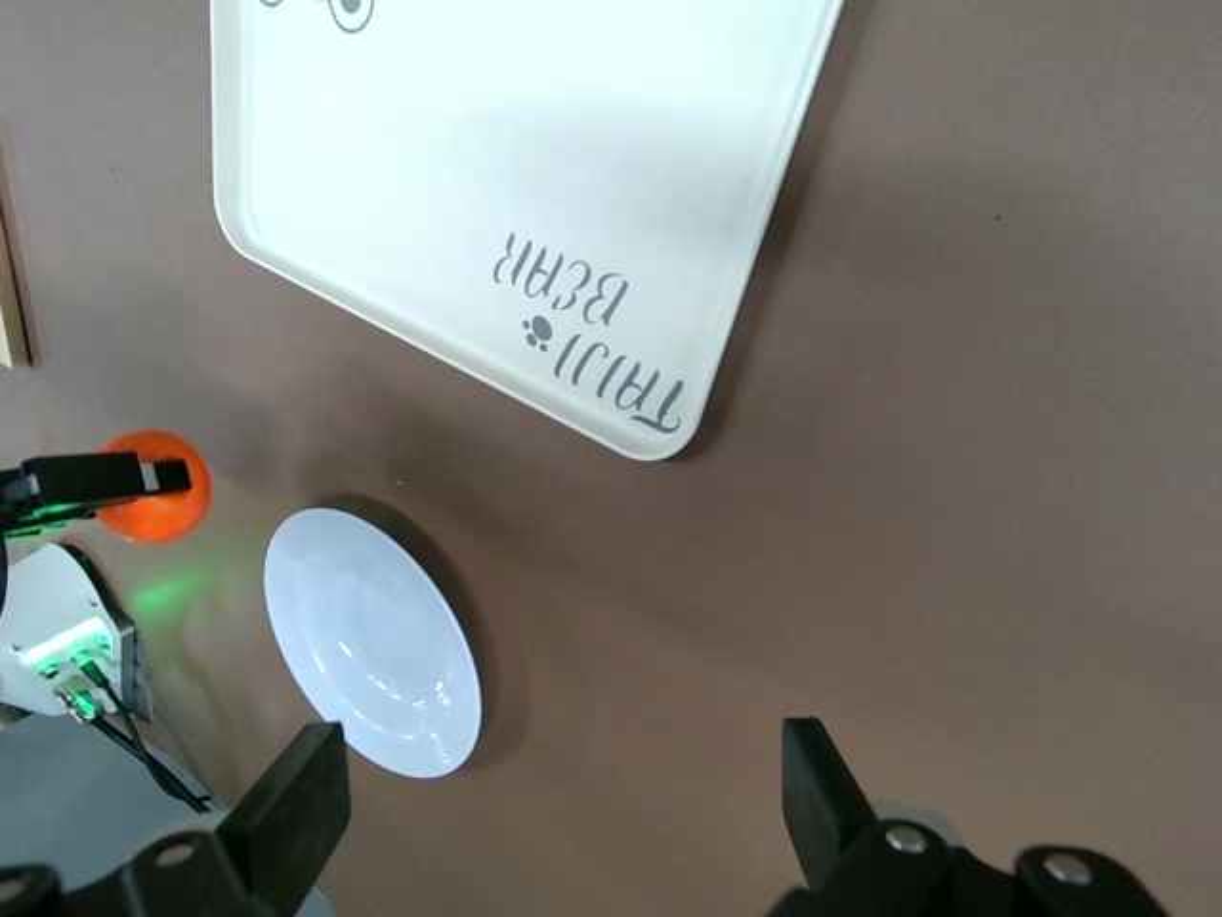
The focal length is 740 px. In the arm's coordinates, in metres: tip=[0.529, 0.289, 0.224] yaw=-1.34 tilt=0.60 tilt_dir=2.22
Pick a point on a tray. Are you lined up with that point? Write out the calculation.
Tray: at (531, 186)
Spot straight below the gripper: (845, 445)
Offset right in the picture ≈ -0.172 m
Offset up in the picture ≈ 0.115 m
Picture right, in the arm's axes = (cos(yaw), sin(yaw)) = (cos(-1.34), sin(-1.34)) = (0.229, -0.973)
Picture up, in the arm's axes = (-sin(yaw), cos(yaw)) = (0.973, 0.229)
Move = offset right · picture right + offset up · picture up = -0.172 · (0.229, -0.973) + 0.115 · (0.973, 0.229) = (0.073, 0.194) m
New position = tip + move = (0.529, 0.289) + (0.073, 0.194) = (0.602, 0.483) m
Distance to move = √(0.073² + 0.194²) = 0.207 m
Lined up (within 0.02 m)? 0.207 ≥ 0.02, so no
